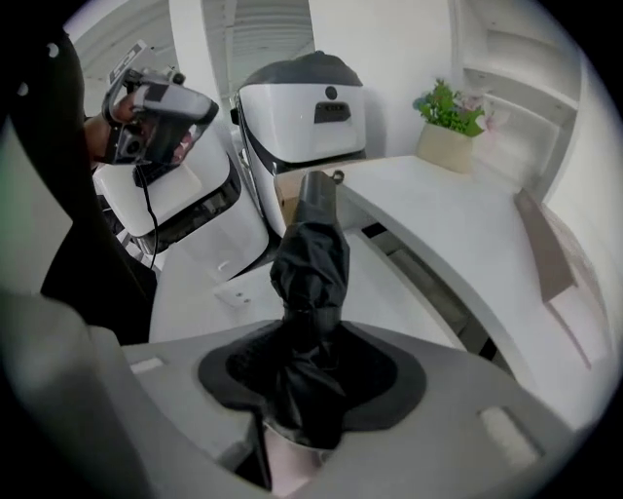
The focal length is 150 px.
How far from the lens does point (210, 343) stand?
61mm

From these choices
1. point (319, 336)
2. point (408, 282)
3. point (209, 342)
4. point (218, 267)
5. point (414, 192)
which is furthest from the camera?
point (218, 267)

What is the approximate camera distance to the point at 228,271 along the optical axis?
66.0 centimetres

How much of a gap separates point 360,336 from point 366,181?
0.637ft

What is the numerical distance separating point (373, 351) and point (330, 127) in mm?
688

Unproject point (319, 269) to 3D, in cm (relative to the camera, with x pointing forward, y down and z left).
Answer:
(9.9, 1.4, -0.5)

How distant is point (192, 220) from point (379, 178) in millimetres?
634

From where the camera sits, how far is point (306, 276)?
0.097 metres

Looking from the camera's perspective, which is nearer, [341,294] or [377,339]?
[377,339]

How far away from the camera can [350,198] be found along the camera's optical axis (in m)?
0.189

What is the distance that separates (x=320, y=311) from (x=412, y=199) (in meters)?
0.168

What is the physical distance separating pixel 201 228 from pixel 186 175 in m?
0.208

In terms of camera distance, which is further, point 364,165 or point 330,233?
point 364,165

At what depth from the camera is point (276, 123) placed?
1.394 ft

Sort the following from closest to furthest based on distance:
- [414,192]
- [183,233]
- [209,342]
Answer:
[209,342]
[414,192]
[183,233]

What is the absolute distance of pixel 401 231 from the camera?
13.2cm

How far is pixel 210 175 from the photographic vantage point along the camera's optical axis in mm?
464

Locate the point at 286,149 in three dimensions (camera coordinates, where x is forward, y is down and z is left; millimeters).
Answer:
(496, -376, 97)

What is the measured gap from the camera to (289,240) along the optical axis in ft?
0.344

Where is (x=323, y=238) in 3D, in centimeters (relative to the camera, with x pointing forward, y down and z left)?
(10.5, -0.7, -0.8)

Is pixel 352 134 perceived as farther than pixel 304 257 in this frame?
Yes

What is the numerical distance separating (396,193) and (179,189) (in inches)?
25.83

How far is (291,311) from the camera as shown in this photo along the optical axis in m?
0.096
